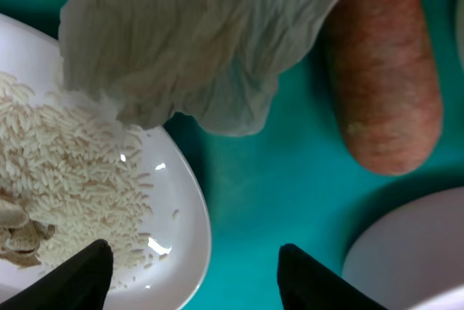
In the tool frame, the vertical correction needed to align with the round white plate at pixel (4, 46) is 2.5 in up.
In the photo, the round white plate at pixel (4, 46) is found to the left of the gripper.
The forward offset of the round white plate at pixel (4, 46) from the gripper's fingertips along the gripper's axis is 1.3 in.
